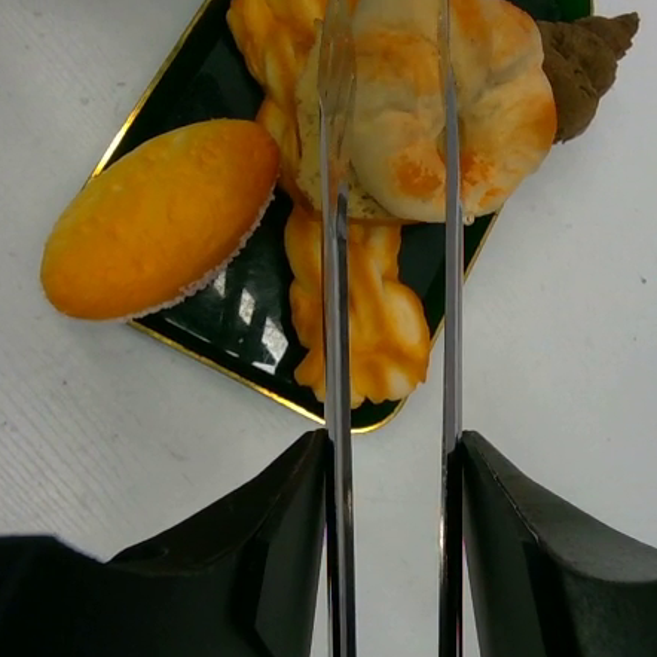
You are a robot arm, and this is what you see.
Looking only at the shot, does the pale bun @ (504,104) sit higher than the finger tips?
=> Yes.
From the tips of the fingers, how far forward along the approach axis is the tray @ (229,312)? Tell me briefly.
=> Around 12.1 cm forward.
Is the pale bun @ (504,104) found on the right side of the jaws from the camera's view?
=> yes
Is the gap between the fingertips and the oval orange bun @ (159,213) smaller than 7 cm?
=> no
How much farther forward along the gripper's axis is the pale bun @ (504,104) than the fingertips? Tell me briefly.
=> 16.4 cm forward.
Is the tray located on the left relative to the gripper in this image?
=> yes
